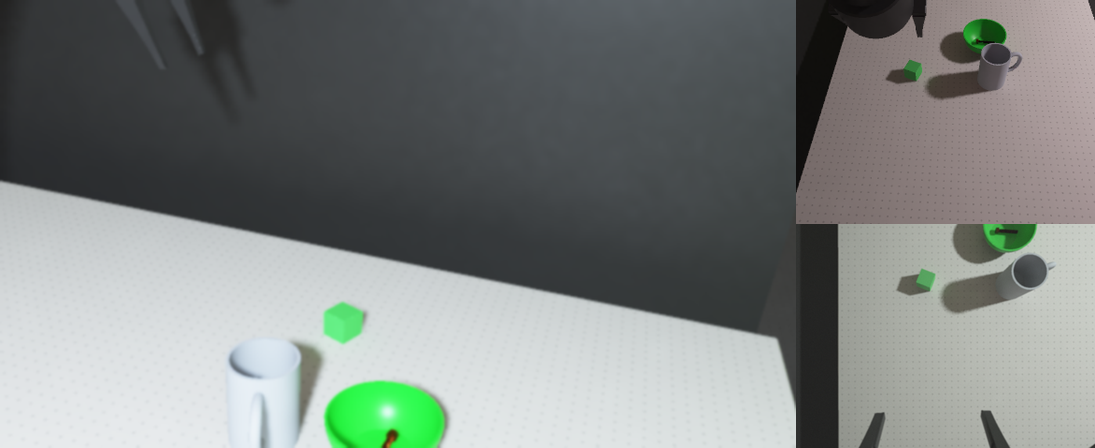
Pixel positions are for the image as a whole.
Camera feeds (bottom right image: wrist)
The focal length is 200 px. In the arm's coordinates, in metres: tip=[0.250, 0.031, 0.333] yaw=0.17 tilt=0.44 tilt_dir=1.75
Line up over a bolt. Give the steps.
Bolt: at (1005, 231)
Spot straight below the gripper: (932, 363)
Error right in the picture ≈ 0.163 m
Error up in the picture ≈ 0.284 m
Picture right, in the arm's axes = (cos(yaw), sin(yaw)) = (cos(0.17), sin(0.17)) = (0.986, 0.169)
Picture up, in the arm's axes = (-sin(yaw), cos(yaw)) = (-0.169, 0.986)
Move = error right × picture right + error up × picture up = 0.163 × (0.986, 0.169) + 0.284 × (-0.169, 0.986) = (0.113, 0.308) m
Goal = tip + move = (0.250, 0.031) + (0.113, 0.308) = (0.363, 0.339) m
Distance to move = √(0.113² + 0.308²) = 0.328 m
Lined up to begin with (within 0.02 m)? 0.328 ≥ 0.02, so no
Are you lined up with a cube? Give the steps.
Cube: at (925, 279)
Spot straight below the gripper: (932, 363)
Error right in the picture ≈ -0.010 m
Error up in the picture ≈ 0.176 m
Picture right, in the arm's axes = (cos(yaw), sin(yaw)) = (cos(0.17), sin(0.17)) = (0.986, 0.169)
Picture up, in the arm's axes = (-sin(yaw), cos(yaw)) = (-0.169, 0.986)
Move = error right × picture right + error up × picture up = -0.010 × (0.986, 0.169) + 0.176 × (-0.169, 0.986) = (-0.040, 0.172) m
Goal = tip + move = (0.250, 0.031) + (-0.040, 0.172) = (0.210, 0.203) m
Distance to move = √((-0.040)² + 0.172²) = 0.177 m
Lined up (within 0.02 m)? 0.177 ≥ 0.02, so no
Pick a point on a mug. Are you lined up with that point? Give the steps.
Mug: at (1025, 274)
Spot straight below the gripper: (932, 363)
Error right in the picture ≈ 0.203 m
Error up in the picture ≈ 0.187 m
Picture right, in the arm's axes = (cos(yaw), sin(yaw)) = (cos(0.17), sin(0.17)) = (0.986, 0.169)
Picture up, in the arm's axes = (-sin(yaw), cos(yaw)) = (-0.169, 0.986)
Move = error right × picture right + error up × picture up = 0.203 × (0.986, 0.169) + 0.187 × (-0.169, 0.986) = (0.169, 0.219) m
Goal = tip + move = (0.250, 0.031) + (0.169, 0.219) = (0.419, 0.250) m
Distance to move = √(0.169² + 0.219²) = 0.277 m
Lined up (within 0.02 m)? 0.277 ≥ 0.02, so no
